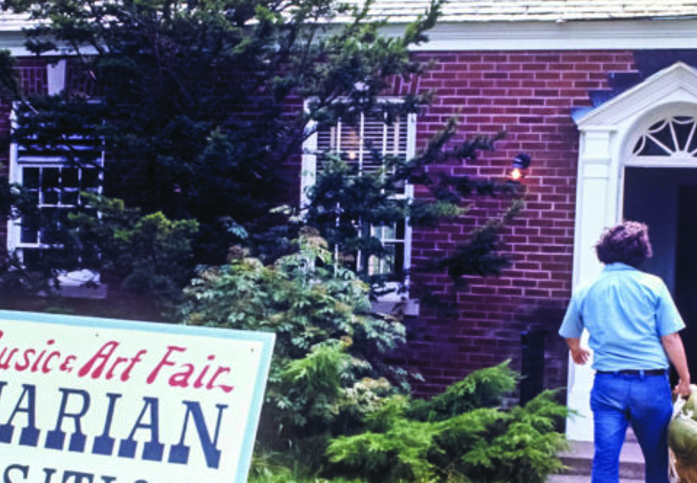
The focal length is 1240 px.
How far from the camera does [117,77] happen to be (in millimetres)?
9505

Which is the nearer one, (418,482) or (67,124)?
(418,482)

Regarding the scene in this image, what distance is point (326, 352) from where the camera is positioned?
25.7 feet

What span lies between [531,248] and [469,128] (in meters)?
1.18

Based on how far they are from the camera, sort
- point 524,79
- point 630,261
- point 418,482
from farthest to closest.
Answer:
1. point 524,79
2. point 418,482
3. point 630,261

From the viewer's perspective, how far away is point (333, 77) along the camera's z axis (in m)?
9.14

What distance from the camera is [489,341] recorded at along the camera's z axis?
10.7m

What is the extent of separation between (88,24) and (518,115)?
3629 millimetres

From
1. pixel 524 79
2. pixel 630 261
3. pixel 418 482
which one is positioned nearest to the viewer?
pixel 630 261

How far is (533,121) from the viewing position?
1059 centimetres

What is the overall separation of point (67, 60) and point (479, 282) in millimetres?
4303

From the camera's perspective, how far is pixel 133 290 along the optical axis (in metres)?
9.12

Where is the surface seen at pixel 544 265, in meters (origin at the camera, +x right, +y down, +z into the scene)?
(1.65, 0.20, 10.47)

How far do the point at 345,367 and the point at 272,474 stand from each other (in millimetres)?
852

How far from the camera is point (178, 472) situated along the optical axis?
15.0ft

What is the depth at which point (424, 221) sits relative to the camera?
961 centimetres

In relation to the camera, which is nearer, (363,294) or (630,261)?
(630,261)

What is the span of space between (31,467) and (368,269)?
20.1 feet

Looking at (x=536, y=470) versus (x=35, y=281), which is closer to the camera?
(x=536, y=470)

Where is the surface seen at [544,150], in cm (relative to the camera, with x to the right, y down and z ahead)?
(165, -76, 1051)

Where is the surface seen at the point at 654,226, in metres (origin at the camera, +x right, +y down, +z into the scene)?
(2.86, -0.14, 11.64)

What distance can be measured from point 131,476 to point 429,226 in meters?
6.19

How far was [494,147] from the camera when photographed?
1061cm
